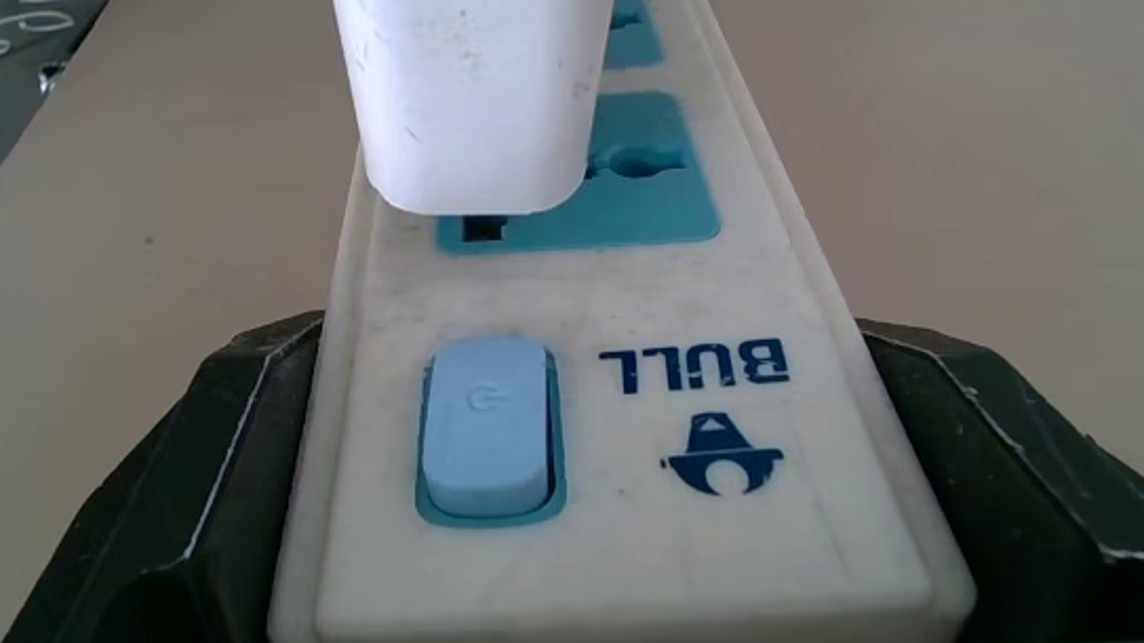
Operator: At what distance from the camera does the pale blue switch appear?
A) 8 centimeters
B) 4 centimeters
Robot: A
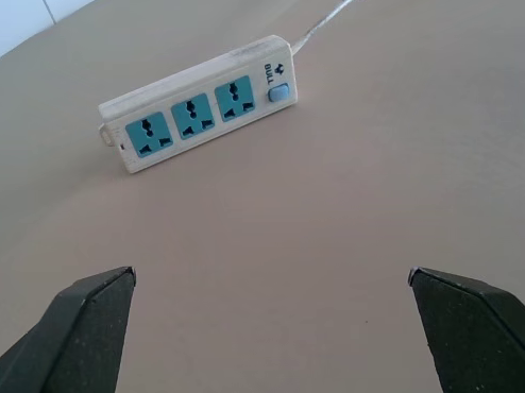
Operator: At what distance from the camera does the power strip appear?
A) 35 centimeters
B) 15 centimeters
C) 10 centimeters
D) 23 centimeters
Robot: A
